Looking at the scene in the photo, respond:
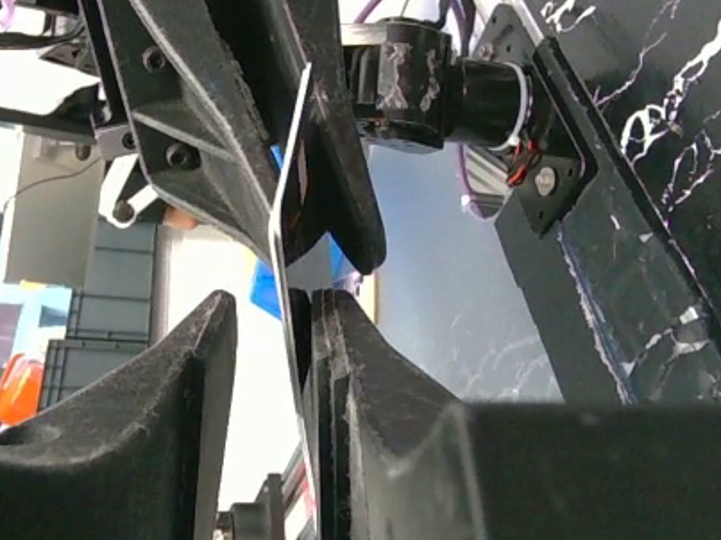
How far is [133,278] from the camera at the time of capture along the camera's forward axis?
259.7 cm

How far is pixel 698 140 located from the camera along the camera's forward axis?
36.4 cm

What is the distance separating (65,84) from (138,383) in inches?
17.39

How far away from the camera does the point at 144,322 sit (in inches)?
98.75

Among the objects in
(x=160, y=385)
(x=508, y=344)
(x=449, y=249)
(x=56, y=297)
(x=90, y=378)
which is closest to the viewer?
(x=160, y=385)

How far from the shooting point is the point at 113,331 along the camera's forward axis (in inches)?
96.13

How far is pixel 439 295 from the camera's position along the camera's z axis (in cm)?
64.6

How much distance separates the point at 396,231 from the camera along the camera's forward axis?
2.496ft

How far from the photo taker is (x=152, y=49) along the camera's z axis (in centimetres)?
18.1

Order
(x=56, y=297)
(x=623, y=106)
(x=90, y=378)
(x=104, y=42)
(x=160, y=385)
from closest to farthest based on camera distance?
(x=160, y=385) → (x=104, y=42) → (x=623, y=106) → (x=90, y=378) → (x=56, y=297)

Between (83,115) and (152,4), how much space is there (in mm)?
420

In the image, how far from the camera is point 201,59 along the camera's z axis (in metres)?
0.155

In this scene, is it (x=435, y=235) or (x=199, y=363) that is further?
(x=435, y=235)

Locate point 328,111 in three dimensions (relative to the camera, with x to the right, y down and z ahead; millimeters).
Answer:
(-8, -37, 161)

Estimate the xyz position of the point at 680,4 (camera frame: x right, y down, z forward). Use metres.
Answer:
(0.172, -0.143, 0.379)

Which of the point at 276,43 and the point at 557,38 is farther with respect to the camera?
the point at 557,38

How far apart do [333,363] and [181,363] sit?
0.023 meters

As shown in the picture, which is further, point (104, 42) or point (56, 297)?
point (56, 297)

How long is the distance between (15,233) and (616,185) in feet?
2.620

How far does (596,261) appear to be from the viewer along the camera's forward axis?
1.439 ft

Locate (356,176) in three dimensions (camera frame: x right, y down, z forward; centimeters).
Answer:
(-0.1, -2.2, 16.1)

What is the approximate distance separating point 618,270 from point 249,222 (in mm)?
300

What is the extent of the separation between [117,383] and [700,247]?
33.5 centimetres
